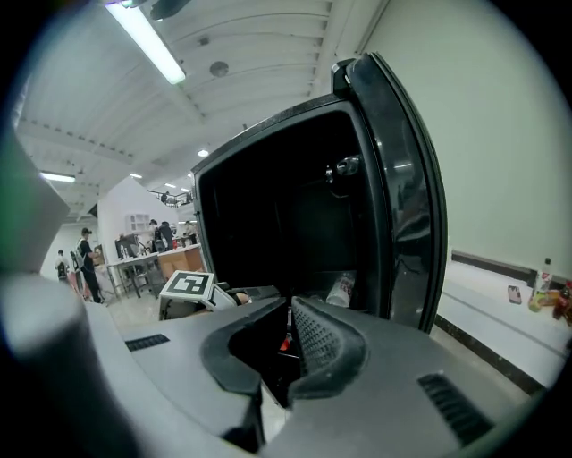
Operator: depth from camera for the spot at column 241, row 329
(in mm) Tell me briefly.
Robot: Close to 61 mm.
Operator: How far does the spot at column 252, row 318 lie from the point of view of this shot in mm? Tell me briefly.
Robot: Approximately 72 mm.
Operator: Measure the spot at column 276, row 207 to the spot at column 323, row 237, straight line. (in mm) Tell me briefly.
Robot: roughly 272 mm
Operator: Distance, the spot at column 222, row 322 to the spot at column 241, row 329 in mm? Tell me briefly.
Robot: 12 mm
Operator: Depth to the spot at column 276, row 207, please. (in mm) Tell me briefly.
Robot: Around 675 mm.
